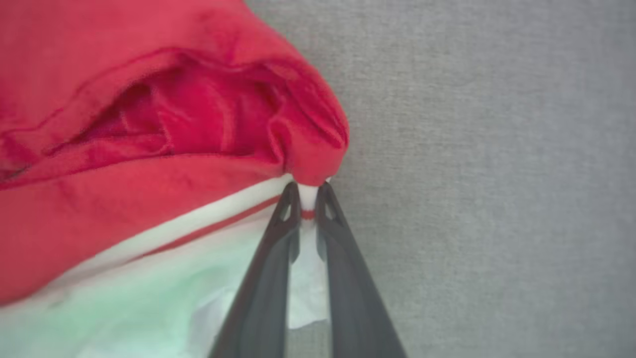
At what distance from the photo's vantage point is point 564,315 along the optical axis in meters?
0.13

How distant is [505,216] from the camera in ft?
0.40

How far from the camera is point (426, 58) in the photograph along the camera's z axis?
0.392 ft

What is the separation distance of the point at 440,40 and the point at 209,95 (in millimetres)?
115

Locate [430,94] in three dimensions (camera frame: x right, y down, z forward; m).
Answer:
(0.057, -0.038, 0.120)

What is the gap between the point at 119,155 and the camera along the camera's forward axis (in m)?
0.10

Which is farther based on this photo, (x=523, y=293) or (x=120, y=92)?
(x=523, y=293)

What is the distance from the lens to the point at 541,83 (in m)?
0.12

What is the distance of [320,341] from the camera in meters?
0.12

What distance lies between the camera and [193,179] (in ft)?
0.34

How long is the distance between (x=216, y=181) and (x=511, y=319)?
17.0 cm

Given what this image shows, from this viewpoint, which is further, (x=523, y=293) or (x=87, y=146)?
(x=523, y=293)

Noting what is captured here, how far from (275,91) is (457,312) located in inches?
5.74

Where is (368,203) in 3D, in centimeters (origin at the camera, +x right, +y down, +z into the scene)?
(2.6, 1.6, 11.9)

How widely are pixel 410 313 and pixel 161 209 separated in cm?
13.1

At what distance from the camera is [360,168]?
0.12 meters

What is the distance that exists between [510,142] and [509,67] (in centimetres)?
3.9

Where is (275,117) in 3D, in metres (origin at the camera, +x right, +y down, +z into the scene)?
(-0.018, -0.024, 0.108)

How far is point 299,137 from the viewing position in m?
0.10

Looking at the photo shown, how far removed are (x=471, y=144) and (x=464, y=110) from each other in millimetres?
18
